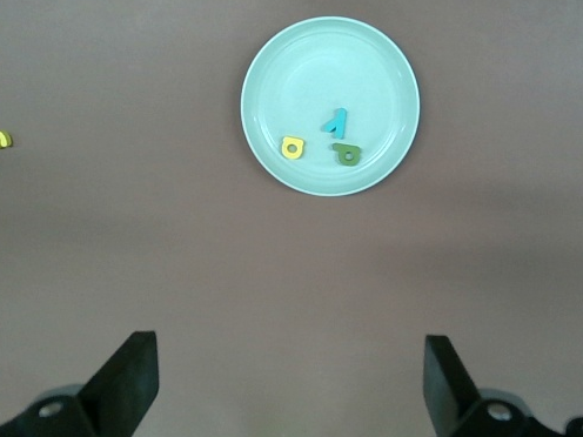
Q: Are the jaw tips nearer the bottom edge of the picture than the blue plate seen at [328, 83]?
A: yes
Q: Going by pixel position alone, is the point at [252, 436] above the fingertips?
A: no
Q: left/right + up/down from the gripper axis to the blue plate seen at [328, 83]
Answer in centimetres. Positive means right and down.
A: [1.8, -12.6]
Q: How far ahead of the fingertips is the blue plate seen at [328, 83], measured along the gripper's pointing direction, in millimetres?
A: 373
